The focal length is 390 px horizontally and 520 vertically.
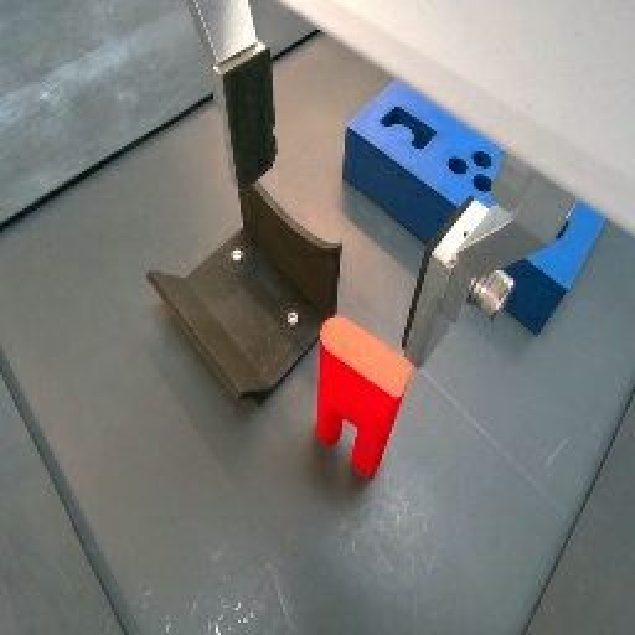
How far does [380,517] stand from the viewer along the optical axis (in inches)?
10.75

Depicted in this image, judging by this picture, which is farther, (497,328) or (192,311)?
(497,328)

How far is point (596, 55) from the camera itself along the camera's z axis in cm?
5.4

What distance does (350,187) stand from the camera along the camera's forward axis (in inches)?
16.54

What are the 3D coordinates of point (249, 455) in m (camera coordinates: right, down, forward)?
(-0.046, 0.078, 0.292)

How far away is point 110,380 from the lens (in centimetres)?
31.6

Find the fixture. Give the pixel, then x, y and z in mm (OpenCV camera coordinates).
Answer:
[249, 303], at (-54, -9, 343)

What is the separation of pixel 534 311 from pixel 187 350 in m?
0.30

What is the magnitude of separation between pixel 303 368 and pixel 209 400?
7.9 cm

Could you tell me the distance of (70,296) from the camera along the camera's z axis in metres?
0.35

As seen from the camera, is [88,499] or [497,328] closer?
[88,499]

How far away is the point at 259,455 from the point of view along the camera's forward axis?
292 mm

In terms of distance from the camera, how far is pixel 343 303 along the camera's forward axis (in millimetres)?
353

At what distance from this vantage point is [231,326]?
333 mm

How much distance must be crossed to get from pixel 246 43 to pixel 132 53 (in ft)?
1.27

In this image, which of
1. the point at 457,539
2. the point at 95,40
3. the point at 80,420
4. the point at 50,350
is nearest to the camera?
the point at 457,539

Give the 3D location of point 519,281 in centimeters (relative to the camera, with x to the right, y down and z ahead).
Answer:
(17.8, -2.3, 32.8)

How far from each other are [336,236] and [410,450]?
6.82 inches
